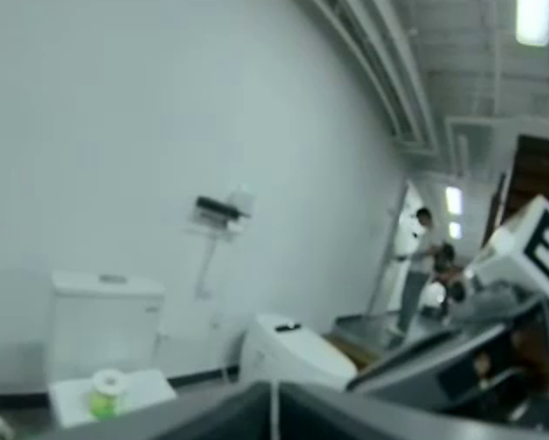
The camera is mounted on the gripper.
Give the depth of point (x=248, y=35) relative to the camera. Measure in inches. 52.0 inches
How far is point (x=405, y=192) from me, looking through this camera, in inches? 140.9 inches
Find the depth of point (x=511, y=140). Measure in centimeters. 226.4 centimeters
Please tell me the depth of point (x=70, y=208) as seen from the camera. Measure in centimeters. 86.4 centimeters
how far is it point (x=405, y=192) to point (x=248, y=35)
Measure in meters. 3.093 meters
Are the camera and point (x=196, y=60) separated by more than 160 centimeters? no
